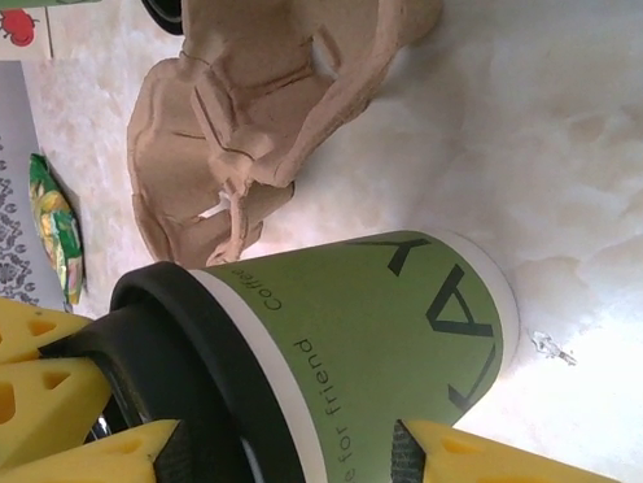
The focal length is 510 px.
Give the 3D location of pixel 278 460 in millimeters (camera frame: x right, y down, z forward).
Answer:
(-8, 43, 98)

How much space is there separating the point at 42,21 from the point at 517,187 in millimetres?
500

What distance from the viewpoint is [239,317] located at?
0.359 ft

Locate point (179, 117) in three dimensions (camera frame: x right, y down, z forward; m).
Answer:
(-0.072, -0.062, 0.254)

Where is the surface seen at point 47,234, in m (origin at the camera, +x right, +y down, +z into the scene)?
(-0.321, -0.009, 0.575)

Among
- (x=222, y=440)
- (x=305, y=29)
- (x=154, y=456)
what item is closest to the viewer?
(x=154, y=456)

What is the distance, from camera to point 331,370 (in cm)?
11.4

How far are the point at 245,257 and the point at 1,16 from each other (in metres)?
0.37

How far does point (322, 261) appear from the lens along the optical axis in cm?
14.0

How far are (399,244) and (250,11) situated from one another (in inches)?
4.68

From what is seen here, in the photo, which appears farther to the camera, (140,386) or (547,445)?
(547,445)

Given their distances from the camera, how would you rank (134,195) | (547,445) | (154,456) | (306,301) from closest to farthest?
(154,456)
(306,301)
(547,445)
(134,195)

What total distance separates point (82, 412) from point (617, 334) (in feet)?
0.48

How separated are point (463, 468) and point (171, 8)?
0.24 metres

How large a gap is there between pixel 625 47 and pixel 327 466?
12.4cm

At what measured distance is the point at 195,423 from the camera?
9.8 centimetres

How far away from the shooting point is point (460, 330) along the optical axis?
14.8 centimetres

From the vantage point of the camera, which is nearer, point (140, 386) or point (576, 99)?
point (140, 386)

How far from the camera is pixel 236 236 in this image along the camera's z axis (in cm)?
21.2

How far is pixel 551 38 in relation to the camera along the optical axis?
144 millimetres

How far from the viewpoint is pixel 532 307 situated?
168 millimetres

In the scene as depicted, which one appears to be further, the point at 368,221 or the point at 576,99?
the point at 368,221

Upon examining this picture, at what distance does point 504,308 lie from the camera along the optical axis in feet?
0.55
